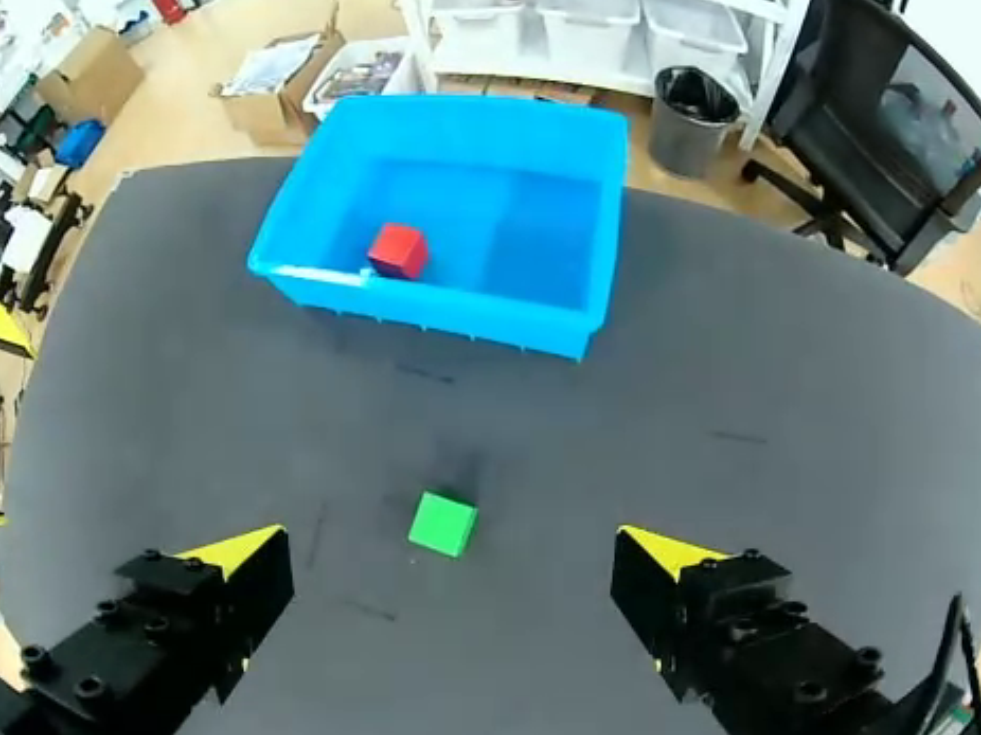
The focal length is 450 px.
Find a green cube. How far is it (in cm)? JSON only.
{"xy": [441, 528], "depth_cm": 23.7}
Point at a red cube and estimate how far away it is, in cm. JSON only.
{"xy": [399, 253], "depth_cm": 29.0}
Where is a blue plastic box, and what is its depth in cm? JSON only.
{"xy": [507, 185], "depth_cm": 32.8}
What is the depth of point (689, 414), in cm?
26.2
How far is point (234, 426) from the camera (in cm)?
30.4
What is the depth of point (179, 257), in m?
0.364
